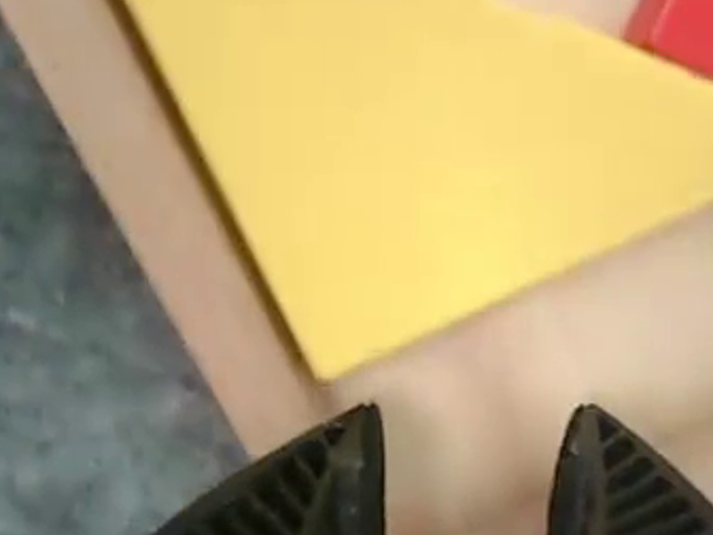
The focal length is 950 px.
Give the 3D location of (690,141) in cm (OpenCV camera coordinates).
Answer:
(4.2, -1.6, 11.8)

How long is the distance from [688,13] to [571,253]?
0.106 ft

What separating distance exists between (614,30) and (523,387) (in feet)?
0.158

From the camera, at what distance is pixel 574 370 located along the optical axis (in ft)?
0.420

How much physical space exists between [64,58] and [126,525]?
0.059 metres

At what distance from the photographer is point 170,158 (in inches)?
4.52

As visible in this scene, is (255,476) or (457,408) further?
(457,408)

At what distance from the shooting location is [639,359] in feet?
0.421

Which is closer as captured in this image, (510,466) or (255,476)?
(255,476)

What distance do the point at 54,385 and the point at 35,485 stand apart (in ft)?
0.045

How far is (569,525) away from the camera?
4.32 inches

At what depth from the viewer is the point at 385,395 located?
0.418 feet

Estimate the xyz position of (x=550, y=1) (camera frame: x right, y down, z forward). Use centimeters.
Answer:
(2.4, -3.3, 11.7)

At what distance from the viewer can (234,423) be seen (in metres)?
0.122

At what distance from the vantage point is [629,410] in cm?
13.0

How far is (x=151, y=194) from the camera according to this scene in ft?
0.379

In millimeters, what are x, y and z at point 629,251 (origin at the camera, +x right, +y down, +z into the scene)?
(36, -2, 125)

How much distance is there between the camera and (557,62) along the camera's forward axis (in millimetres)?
115

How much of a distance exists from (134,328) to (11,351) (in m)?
0.015
